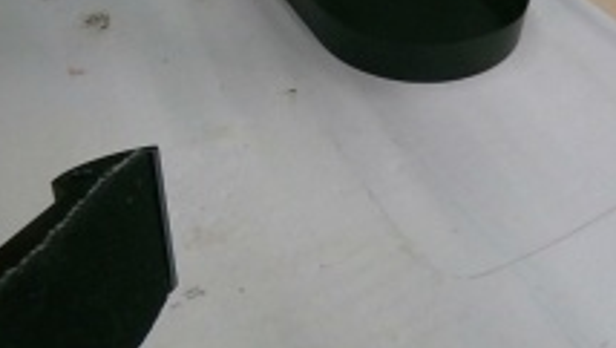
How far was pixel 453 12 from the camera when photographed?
17.39 inches

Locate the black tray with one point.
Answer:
(424, 38)

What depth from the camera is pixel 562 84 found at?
15.20 inches

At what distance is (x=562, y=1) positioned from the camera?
45.1 cm

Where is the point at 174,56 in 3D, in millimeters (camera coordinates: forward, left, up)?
(422, 85, 78)

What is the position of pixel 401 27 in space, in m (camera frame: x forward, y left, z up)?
(0.431, -0.066, 0.103)

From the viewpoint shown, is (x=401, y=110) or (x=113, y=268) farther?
(x=401, y=110)

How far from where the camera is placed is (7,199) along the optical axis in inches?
13.60

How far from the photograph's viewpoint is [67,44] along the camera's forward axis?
0.436 metres

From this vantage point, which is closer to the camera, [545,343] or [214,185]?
[545,343]

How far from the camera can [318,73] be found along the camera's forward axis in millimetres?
404

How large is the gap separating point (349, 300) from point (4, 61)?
28.2 centimetres

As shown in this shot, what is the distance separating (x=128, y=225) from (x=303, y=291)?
0.723 ft

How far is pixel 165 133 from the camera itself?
0.373m

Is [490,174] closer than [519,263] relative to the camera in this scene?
No

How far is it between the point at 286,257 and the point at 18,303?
0.250 metres

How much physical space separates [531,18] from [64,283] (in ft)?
1.416

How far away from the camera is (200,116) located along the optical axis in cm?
38.2
